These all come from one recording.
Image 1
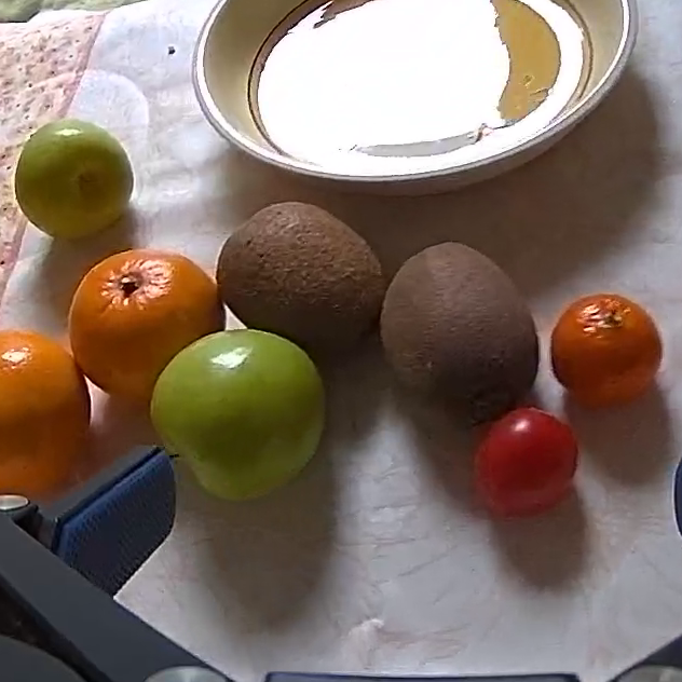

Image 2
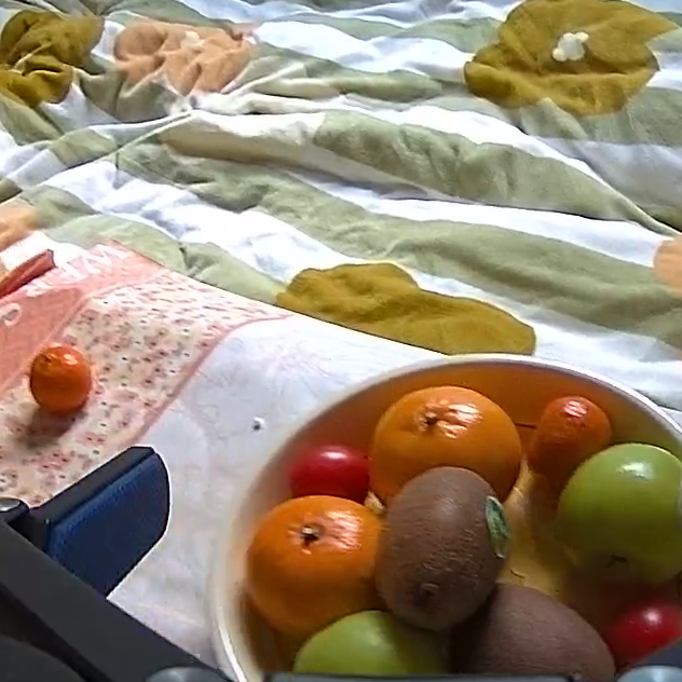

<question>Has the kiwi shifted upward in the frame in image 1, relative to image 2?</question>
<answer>yes</answer>
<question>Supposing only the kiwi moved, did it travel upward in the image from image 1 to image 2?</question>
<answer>no</answer>
